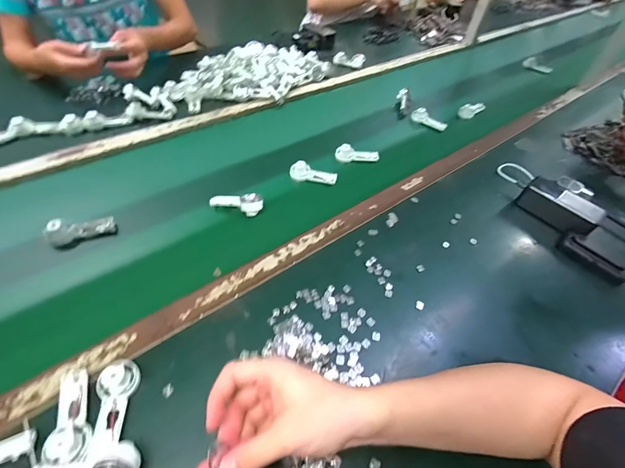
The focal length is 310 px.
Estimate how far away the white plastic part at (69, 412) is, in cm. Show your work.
Edges: (86, 369), (58, 467)
Real size ≈ 10.6 cm
Size in the image = sqrt((86 - 58)^2 + (467 - 369)^2) = 102 px
Distance = focal length * real size / size in the image = 310 * 10.6 / 102 = 32.2 cm
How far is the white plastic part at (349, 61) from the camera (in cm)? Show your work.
Edges: (332, 58), (365, 62)
Real size ≈ 10.6 cm
Size in the image = sqrt((365 - 332)^2 + (62 - 58)^2) = 33 px
Distance = focal length * real size / size in the image = 310 * 10.6 / 33 = 99.6 cm
